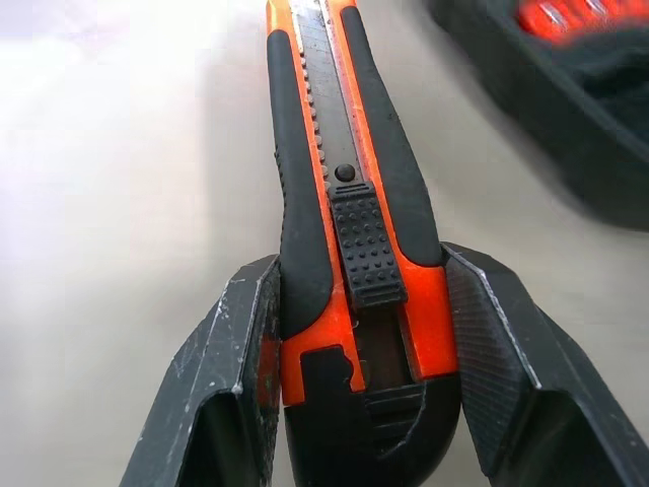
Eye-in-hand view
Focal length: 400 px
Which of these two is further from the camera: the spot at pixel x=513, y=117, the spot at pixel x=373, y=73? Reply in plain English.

I'd go with the spot at pixel x=513, y=117.

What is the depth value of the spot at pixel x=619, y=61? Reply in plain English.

About 4.6 in from the camera.

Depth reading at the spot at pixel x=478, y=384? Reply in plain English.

Approximately 2.8 in.

